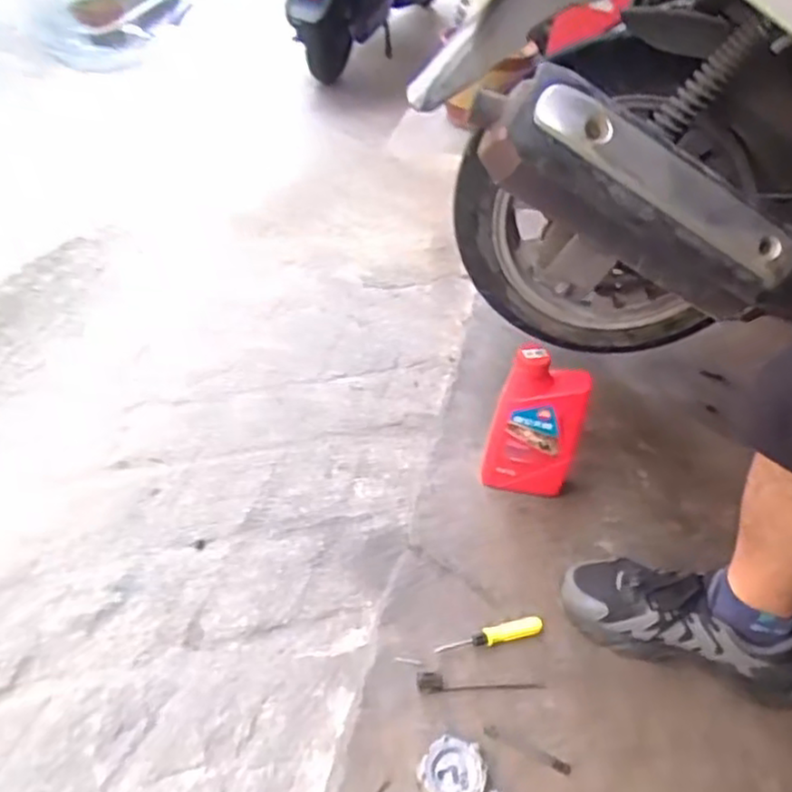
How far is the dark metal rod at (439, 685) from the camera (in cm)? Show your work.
Opposite edges: (416, 683), (541, 684)
Actual size across the line of sight: about 14.0 cm
Size in pixels = sqrt((541 - 416)^2 + (684 - 683)^2) = 125 px
Focal length: about 700 px
Depth = focal length * actual size / size in pixels = 700 * 14.0 / 125 = 78.4 cm
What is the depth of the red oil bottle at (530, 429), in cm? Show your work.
Opposite edges: (545, 348), (503, 490)
Actual size across the line of sight: about 19.9 cm
Size in pixels = sqrt((545 - 503)^2 + (490 - 348)^2) = 148 px
Depth = focal length * actual size / size in pixels = 700 * 19.9 / 148 = 94.1 cm
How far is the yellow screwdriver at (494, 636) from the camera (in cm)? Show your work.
Opposite edges: (433, 651), (543, 623)
Actual size across the line of sight: about 13.2 cm
Size in pixels = sqrt((543 - 433)^2 + (651 - 623)^2) = 114 px
Depth = focal length * actual size / size in pixels = 700 * 13.2 / 114 = 81.1 cm
